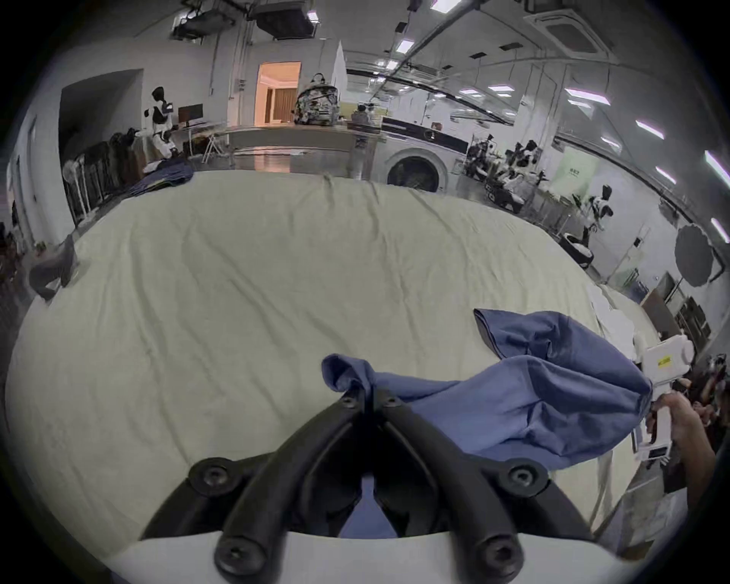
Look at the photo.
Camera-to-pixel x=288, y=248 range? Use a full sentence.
The z-distance from the camera to pixel x=288, y=248 is 13.9 inches.
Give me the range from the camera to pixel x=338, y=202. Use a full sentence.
The distance from the camera to pixel x=338, y=202 is 21.1 inches.
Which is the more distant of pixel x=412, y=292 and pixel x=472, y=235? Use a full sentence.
Checking pixel x=412, y=292 against pixel x=472, y=235, the farther from the camera turns out to be pixel x=472, y=235.
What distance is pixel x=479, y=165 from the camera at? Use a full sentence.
Pixel x=479, y=165 sits 207.7 inches from the camera.
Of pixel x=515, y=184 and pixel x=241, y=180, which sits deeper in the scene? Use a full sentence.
Of pixel x=515, y=184 and pixel x=241, y=180, the more distant from the viewpoint is pixel x=515, y=184.
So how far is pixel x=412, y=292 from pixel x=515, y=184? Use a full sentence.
The real-world distance between pixel x=412, y=292 and pixel x=515, y=184 is approximately 182.2 inches.
